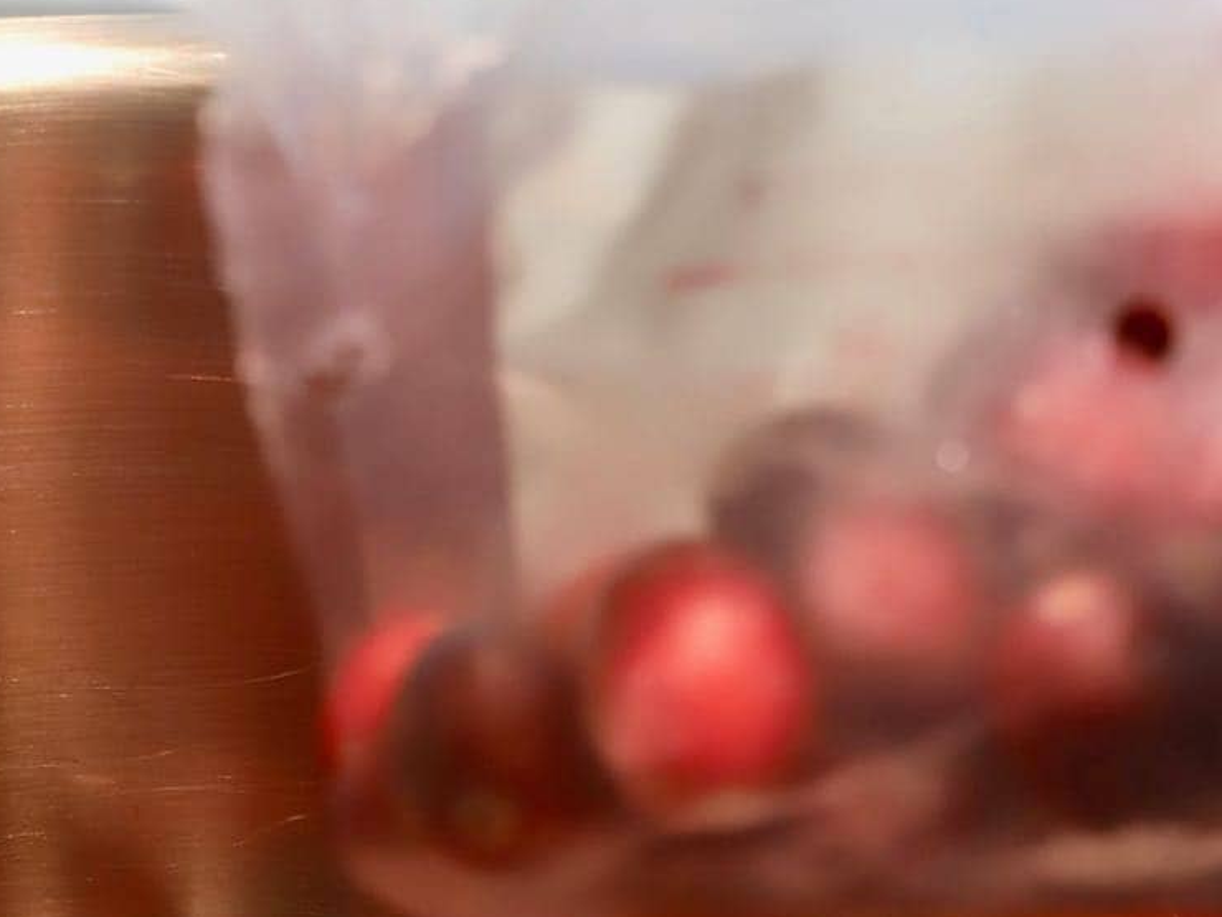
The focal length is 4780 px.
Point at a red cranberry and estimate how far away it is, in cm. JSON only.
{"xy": [696, 683], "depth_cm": 31.5}
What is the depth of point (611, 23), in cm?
30.1
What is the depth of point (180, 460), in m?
0.373
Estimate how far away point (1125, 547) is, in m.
0.308
